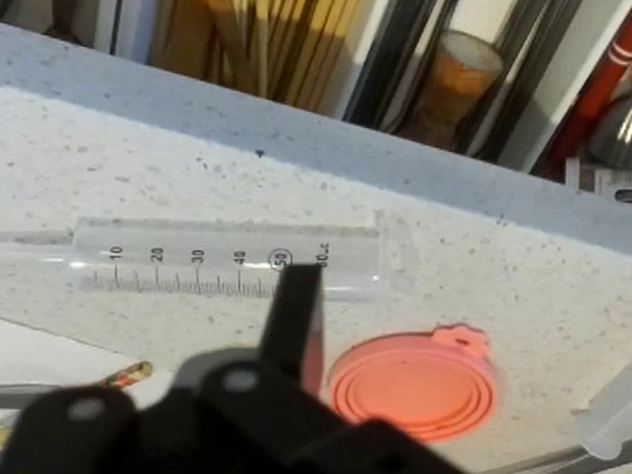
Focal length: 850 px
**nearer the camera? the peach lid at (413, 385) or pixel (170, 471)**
pixel (170, 471)

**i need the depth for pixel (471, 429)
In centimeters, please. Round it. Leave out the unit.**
48

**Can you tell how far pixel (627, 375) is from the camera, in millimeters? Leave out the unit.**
438

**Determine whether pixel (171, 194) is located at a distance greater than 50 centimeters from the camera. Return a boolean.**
False

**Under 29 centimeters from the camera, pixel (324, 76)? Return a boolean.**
False

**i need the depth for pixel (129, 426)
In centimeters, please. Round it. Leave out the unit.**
11

